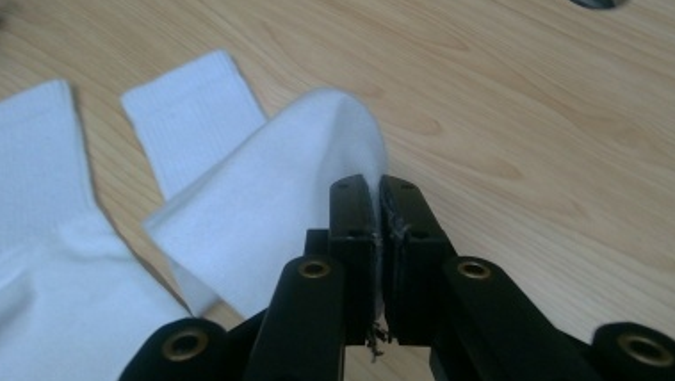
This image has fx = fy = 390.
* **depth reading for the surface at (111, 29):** 10 inches
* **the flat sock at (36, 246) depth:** 8 inches
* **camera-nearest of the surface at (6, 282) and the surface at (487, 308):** the surface at (487, 308)
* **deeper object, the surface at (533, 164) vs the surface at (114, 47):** the surface at (114, 47)
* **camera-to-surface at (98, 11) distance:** 11 inches
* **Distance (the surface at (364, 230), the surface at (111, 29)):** 11 inches
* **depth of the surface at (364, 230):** 3 inches
